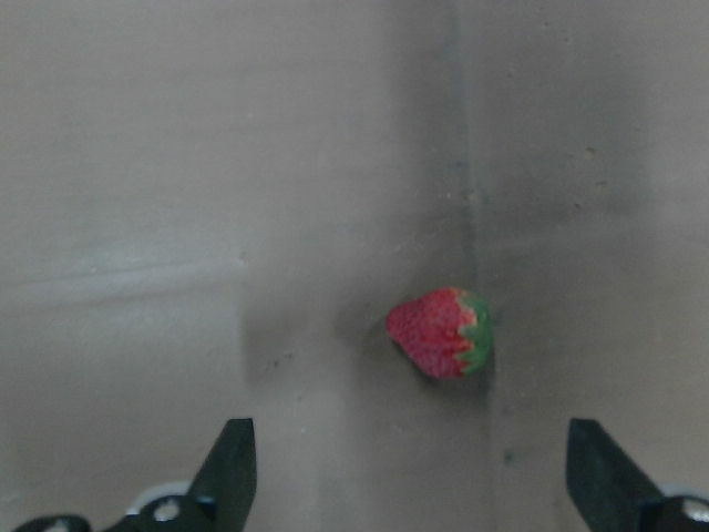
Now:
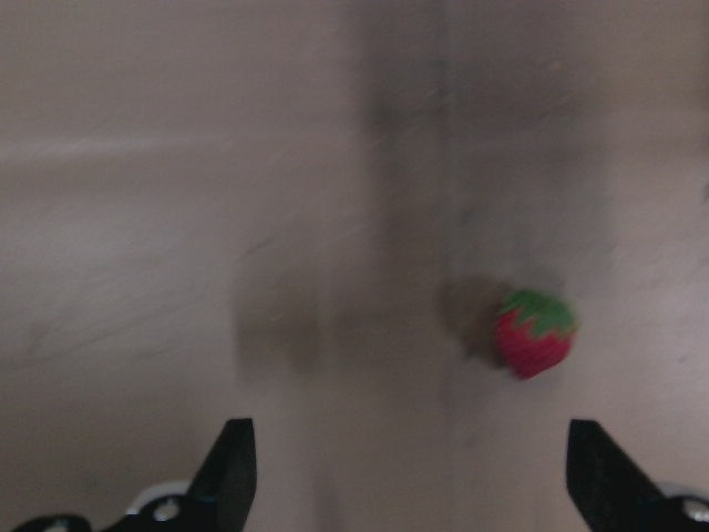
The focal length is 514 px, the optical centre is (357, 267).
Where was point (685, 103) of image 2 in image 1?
out of view
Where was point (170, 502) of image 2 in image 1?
on the gripper
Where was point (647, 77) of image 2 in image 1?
out of view
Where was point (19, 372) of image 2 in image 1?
out of view
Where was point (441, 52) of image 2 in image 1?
[465, 153]
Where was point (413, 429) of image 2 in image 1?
out of view
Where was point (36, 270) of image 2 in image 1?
out of view
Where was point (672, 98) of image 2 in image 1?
out of view
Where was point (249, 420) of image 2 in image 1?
on the gripper
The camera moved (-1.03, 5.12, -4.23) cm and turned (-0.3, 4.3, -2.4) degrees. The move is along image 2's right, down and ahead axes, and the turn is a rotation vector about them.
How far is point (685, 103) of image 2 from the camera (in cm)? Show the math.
Same point in image 1: out of view, so can't triangulate
Depth ~ 23.6 cm
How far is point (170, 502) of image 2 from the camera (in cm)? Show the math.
Same point in image 1: it moves with the camera, so can't triangulate
Depth ~ 10.4 cm
